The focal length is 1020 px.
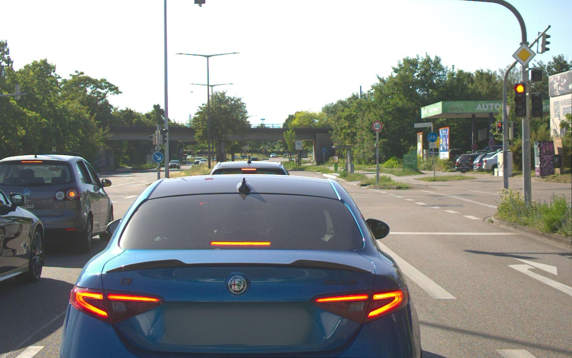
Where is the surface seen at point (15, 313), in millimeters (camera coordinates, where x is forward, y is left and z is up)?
(9988, 2625, -1345)

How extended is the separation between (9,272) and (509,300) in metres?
5.69

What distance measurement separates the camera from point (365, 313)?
180 inches

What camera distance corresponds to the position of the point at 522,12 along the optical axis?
24667mm

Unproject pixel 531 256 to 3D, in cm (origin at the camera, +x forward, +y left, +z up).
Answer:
(1670, -405, -131)

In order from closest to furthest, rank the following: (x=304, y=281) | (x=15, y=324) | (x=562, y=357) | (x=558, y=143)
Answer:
(x=304, y=281)
(x=562, y=357)
(x=15, y=324)
(x=558, y=143)

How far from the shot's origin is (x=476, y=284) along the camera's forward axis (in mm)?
12678

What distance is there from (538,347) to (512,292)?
3537 mm

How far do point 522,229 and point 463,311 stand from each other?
12.2 metres

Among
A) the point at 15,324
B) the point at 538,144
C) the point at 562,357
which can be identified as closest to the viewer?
the point at 562,357

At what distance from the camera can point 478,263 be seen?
1533cm

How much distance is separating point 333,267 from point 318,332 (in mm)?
346

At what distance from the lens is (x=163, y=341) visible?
4.62 meters

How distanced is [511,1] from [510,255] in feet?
32.0

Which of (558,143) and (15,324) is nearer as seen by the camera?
(15,324)

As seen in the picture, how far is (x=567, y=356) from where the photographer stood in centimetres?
810

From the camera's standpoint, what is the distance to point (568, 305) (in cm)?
1094

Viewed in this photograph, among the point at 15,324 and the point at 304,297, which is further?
the point at 15,324

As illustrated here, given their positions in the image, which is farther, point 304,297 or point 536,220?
point 536,220

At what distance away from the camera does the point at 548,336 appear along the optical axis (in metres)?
8.97

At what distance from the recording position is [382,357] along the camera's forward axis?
4596 millimetres

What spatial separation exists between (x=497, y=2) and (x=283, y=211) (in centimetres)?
2072

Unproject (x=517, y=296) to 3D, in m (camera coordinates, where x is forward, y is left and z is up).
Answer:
(11.72, -2.68, -1.37)
